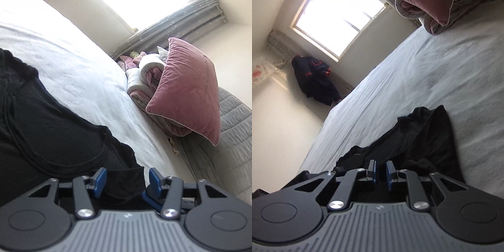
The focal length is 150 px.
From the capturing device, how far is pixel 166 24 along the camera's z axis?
5.637 ft

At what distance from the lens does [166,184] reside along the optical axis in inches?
3.94

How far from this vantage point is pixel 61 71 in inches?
11.60

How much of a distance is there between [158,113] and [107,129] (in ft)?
1.346

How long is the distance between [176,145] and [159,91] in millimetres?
375

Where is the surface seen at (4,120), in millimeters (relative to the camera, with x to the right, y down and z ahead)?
(-129, -9, 113)

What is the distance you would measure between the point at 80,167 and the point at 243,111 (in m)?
1.144

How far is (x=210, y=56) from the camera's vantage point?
5.027 feet

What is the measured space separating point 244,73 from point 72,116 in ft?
5.392

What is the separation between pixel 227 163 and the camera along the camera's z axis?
0.643 metres

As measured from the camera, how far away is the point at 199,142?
2.747ft

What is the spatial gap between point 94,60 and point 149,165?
54.0 cm

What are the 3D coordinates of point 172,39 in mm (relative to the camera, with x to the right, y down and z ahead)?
(313, -604, 836)

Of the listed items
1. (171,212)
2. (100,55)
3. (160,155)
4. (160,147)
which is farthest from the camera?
(100,55)

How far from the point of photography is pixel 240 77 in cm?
106.3

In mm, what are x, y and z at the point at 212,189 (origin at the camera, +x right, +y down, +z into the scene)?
(57, 40, 76)

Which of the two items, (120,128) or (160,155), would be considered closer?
(120,128)

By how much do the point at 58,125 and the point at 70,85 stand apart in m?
0.142

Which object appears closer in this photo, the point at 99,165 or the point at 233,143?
the point at 99,165

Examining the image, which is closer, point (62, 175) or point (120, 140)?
point (62, 175)

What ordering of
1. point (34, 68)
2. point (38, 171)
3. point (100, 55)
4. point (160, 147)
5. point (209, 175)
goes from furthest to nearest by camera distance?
point (100, 55) → point (209, 175) → point (160, 147) → point (34, 68) → point (38, 171)

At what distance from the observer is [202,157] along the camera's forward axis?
76.6cm

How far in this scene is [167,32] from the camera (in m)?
1.823
